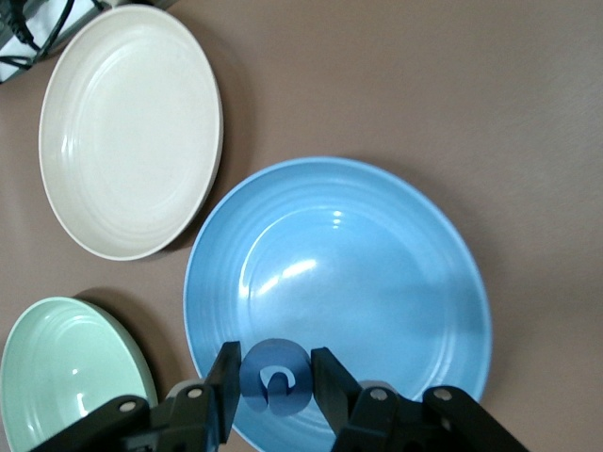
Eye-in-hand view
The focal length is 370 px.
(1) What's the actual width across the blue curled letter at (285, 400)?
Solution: The physical width of the blue curled letter at (285, 400) comes out to 2.9 centimetres.
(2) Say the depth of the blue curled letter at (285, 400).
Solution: The camera sees the blue curled letter at (285, 400) at a depth of 14.2 centimetres.
